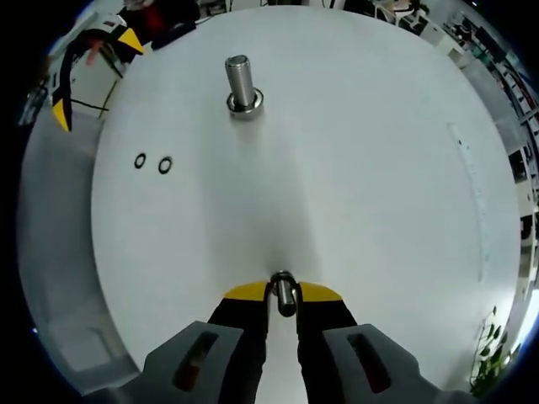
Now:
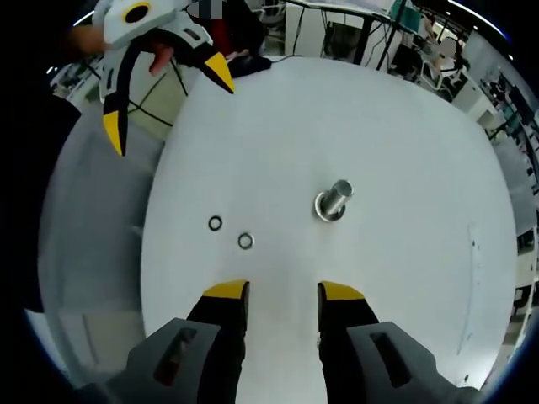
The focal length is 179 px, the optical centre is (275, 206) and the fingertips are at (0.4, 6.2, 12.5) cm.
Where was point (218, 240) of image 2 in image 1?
[143, 175]
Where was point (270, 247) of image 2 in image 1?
[189, 165]
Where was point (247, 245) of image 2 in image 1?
[167, 168]
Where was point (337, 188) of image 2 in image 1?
[228, 61]
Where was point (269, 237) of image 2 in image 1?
[188, 156]
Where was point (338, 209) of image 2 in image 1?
[252, 100]
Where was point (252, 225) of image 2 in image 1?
[172, 150]
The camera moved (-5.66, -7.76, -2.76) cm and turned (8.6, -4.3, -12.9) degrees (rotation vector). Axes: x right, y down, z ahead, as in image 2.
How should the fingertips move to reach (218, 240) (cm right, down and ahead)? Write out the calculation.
In image 1: (143, 175)
Lens distortion: too large to triangulate
Depth by eye: about 19.8 cm
Right of the camera: about -6.6 cm
Down from the camera: about 3.9 cm
From the fingertips = (right, down, depth) - fingertips = (-6.6, 3.9, 19.8) - (0.4, 6.2, 12.5) = (-7.0, -2.3, 7.3) cm
Between the fingers? no
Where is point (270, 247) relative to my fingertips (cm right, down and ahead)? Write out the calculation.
In image 1: (189, 165)
Lens distortion: too large to triangulate
Depth by eye: about 19.4 cm
Right of the camera: about -0.5 cm
Down from the camera: about 4.6 cm
From the fingertips = (right, down, depth) - fingertips = (-0.5, 4.6, 19.4) - (0.4, 6.2, 12.5) = (-0.9, -1.6, 6.9) cm
Between the fingers? no
